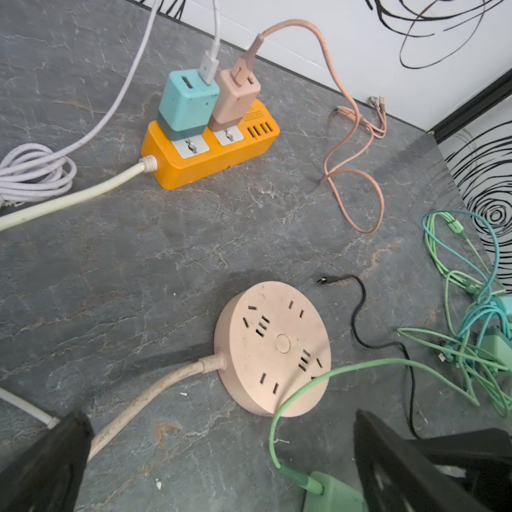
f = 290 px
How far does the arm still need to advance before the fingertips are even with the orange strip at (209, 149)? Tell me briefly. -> Close to 22.5 centimetres.
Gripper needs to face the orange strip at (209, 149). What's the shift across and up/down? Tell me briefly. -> 0.8 centimetres to the left and 5.4 centimetres up.
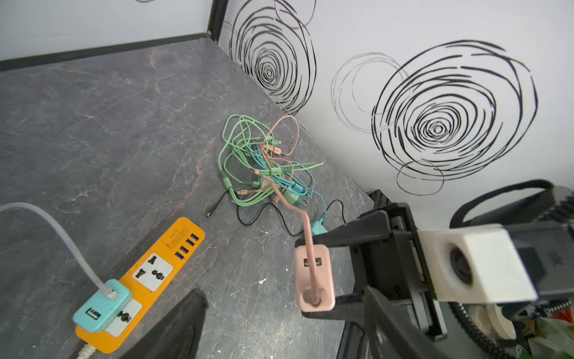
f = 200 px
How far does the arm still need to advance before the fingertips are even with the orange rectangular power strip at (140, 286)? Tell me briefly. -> Close to 11.2 centimetres.
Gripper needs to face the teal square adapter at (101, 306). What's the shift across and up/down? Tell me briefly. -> 18.0 centimetres to the left and 10.2 centimetres down.
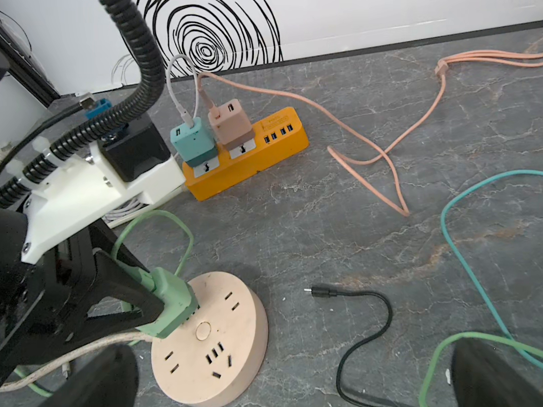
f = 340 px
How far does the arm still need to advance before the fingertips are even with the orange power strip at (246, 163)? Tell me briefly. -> Close to 30.6 centimetres.
